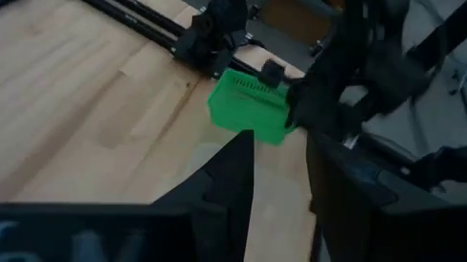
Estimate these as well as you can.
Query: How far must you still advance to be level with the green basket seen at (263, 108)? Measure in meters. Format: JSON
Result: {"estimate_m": 0.412}
